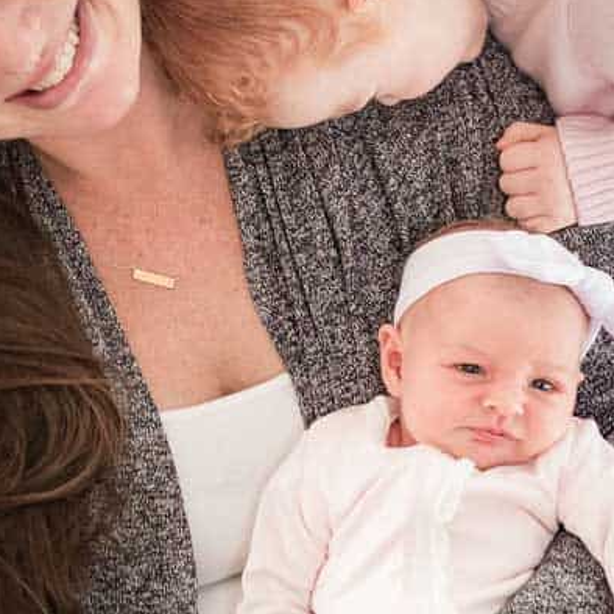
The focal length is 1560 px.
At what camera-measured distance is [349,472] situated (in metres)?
1.21

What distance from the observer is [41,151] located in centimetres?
130

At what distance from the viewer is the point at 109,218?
51.3 inches

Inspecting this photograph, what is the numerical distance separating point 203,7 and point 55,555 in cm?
44

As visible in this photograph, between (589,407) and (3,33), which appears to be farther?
(589,407)

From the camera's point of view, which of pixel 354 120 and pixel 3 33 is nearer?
pixel 3 33

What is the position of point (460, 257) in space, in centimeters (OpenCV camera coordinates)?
(12, -4, 121)

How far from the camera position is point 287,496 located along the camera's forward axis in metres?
1.22

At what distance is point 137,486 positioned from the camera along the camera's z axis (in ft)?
3.99

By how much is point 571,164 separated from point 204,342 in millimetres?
330

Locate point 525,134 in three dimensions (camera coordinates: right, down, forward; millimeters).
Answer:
(182, -143, 1302)

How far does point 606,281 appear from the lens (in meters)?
1.20

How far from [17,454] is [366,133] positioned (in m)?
0.40

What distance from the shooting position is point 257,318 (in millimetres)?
1288

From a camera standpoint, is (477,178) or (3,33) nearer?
(3,33)

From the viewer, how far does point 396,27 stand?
1234 millimetres

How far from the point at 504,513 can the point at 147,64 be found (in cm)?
47

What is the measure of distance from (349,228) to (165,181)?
16 cm

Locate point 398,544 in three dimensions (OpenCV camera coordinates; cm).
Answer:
(7, 18, 117)

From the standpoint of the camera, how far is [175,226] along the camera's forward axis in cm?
131

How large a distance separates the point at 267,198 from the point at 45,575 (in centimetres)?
36
